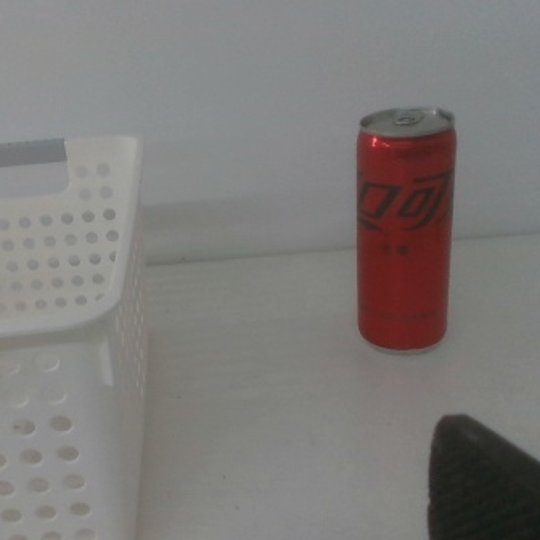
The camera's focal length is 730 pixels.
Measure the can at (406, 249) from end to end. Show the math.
Physical span: about 14.8 cm
Edge pixels: (406, 110), (406, 349)
Apparent span = 349 - 110 = 239 px
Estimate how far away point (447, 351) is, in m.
0.48
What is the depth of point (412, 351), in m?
0.47
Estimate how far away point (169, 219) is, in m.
0.63
